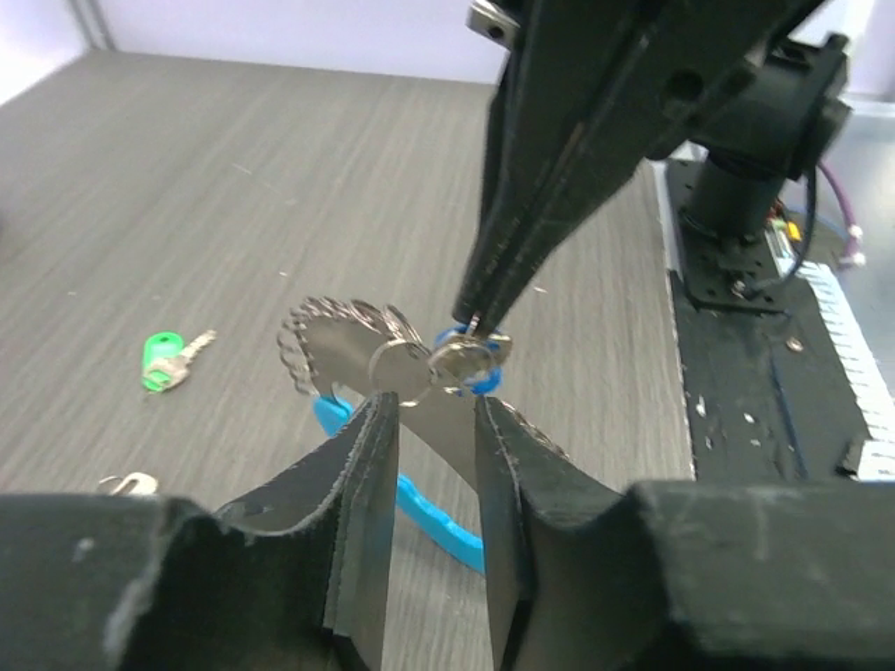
Lateral offset, tool tip to the light-blue strip located at column 420, row 506?
Left by 1.0 cm.
How far must I push the gripper forward so the fingertips line up with the light-blue strip located at column 420, row 506?
a: 0.4 cm b: 0.7 cm c: 2.5 cm d: 1.3 cm
c: 2.5 cm
